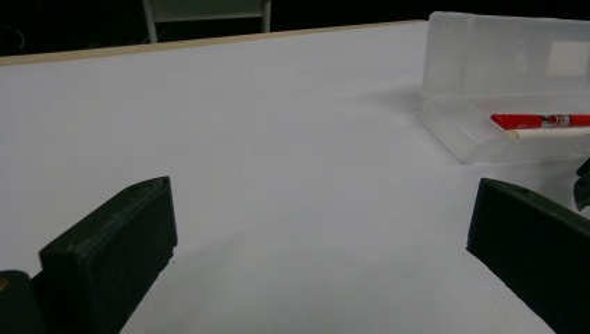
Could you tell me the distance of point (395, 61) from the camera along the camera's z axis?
0.398m

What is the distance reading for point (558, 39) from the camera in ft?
0.980

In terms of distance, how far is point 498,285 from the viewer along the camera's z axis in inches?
6.26

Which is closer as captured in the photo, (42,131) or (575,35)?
(42,131)

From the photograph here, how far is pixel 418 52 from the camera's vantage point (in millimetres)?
439

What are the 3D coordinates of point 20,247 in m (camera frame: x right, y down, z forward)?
(-0.140, 0.041, 0.153)

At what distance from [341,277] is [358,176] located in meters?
0.083

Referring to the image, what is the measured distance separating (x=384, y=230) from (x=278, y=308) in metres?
0.079

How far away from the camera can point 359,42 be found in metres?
0.448

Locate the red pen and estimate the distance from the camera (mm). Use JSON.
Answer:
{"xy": [540, 120], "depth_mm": 290}

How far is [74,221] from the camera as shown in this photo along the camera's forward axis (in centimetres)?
16.6

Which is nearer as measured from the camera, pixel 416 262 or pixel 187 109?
pixel 416 262

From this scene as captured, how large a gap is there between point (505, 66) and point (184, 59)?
1.112 feet

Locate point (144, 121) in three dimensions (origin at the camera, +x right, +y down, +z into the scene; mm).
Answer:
(-124, -37, 247)

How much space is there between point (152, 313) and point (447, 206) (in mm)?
183

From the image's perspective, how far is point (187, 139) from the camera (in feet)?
0.762

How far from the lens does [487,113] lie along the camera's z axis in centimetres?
31.3

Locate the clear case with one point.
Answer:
(501, 84)

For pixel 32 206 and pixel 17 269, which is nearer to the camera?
pixel 17 269
